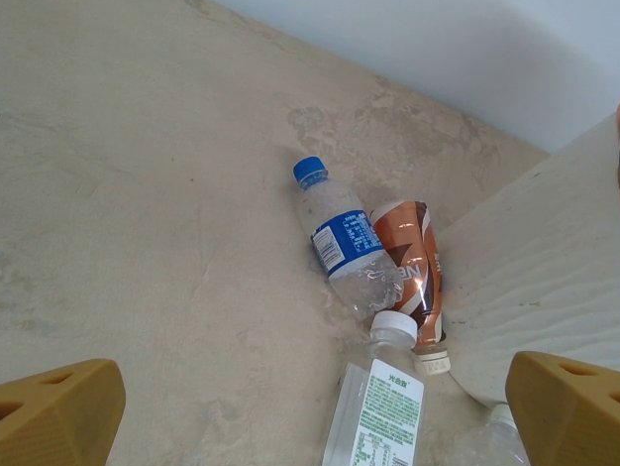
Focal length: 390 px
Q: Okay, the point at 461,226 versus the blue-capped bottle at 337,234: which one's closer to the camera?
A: The blue-capped bottle at 337,234, by the look of it.
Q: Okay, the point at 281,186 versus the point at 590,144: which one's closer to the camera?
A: The point at 590,144, by the look of it.
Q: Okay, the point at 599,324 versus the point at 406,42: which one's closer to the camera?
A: The point at 599,324, by the look of it.
